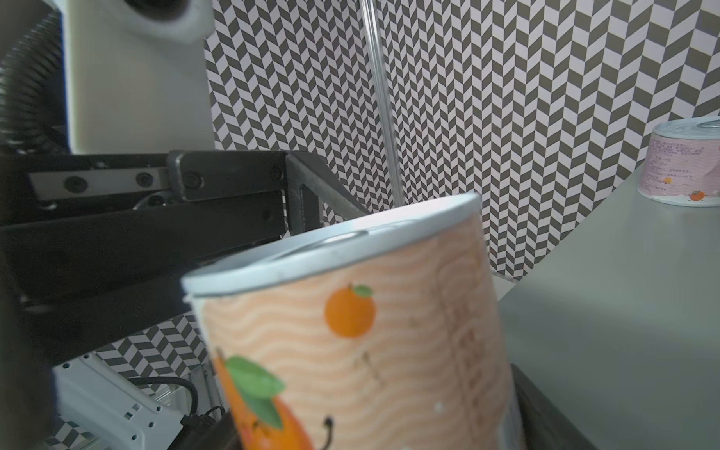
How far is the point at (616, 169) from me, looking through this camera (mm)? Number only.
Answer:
450
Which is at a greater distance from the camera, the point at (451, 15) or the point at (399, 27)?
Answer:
point at (399, 27)
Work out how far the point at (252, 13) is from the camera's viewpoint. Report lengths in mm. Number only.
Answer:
636
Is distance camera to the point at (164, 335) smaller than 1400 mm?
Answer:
yep
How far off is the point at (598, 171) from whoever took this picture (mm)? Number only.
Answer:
472
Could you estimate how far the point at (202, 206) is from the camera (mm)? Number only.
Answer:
128
